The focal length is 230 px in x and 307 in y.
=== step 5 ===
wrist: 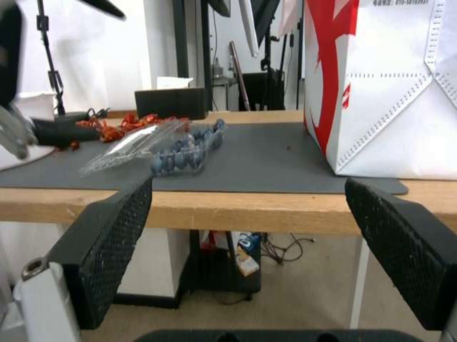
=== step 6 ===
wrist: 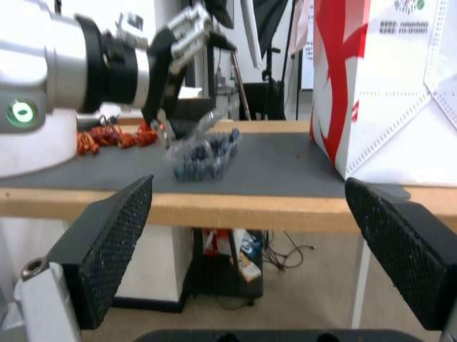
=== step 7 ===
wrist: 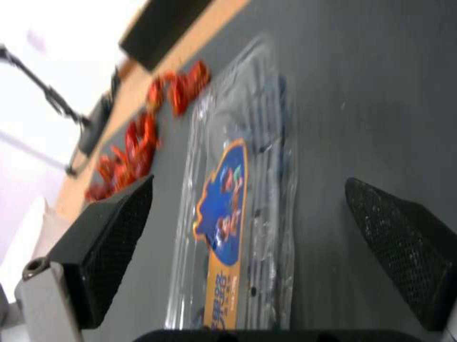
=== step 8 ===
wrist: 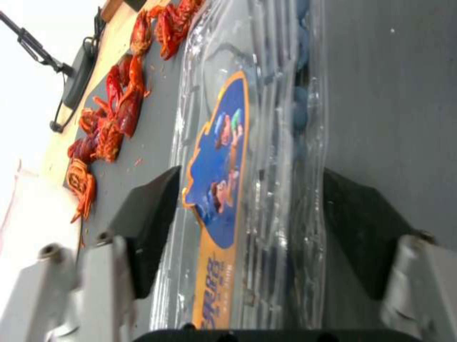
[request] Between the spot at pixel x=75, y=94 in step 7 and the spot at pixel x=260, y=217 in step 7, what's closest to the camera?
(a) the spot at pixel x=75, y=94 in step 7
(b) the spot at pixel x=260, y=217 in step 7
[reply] b
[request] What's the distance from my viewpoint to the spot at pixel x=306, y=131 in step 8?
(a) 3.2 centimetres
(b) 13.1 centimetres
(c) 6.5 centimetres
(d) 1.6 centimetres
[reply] b
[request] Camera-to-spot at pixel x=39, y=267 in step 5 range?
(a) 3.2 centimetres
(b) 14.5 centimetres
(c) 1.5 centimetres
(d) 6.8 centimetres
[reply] d
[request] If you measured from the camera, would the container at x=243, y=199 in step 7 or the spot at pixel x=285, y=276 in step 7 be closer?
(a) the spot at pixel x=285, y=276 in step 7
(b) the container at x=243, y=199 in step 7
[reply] a
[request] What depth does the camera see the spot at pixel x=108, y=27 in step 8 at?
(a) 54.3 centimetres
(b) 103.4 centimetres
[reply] a
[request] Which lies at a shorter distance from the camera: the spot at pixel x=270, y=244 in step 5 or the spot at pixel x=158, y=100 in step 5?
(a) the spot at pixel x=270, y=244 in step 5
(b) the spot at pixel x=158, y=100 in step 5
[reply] b
